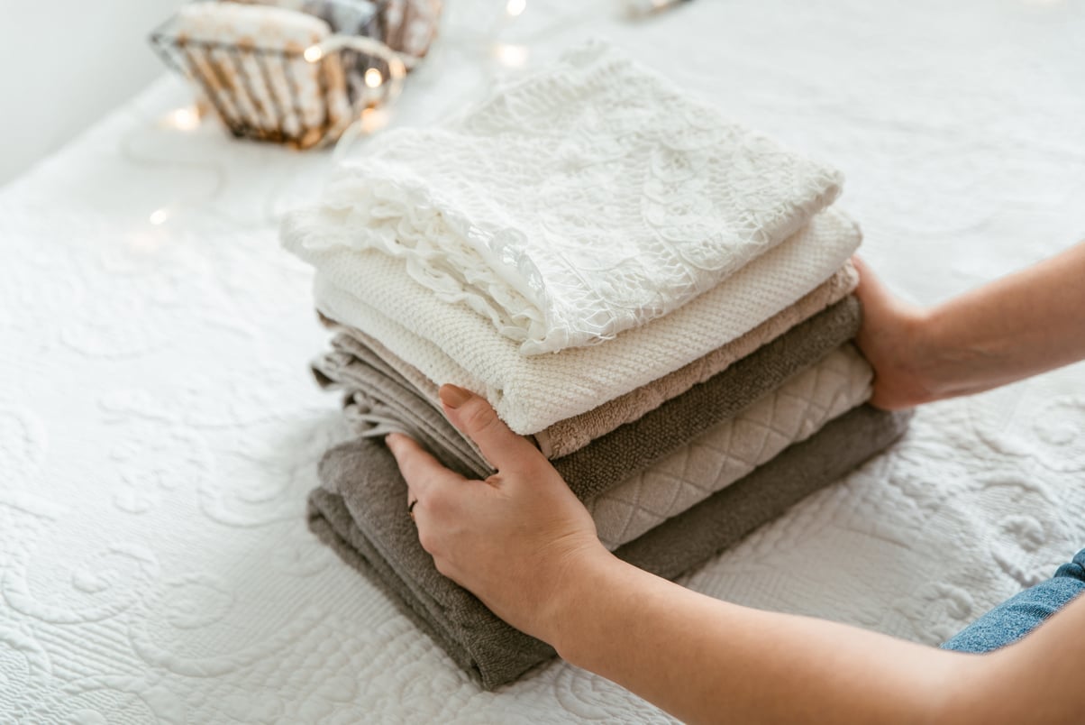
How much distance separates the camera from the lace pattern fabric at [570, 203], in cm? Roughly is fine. Somewhere near 95 centimetres.
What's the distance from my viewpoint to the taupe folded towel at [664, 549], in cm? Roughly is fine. I'd say 96 centimetres.
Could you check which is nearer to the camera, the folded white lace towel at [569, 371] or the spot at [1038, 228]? Looks like the folded white lace towel at [569, 371].
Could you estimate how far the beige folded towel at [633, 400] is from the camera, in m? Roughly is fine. The beige folded towel at [633, 400] sits about 0.91 metres away.
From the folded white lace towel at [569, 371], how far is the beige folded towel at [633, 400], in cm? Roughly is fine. I'd say 7 centimetres.
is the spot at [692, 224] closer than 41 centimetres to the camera no
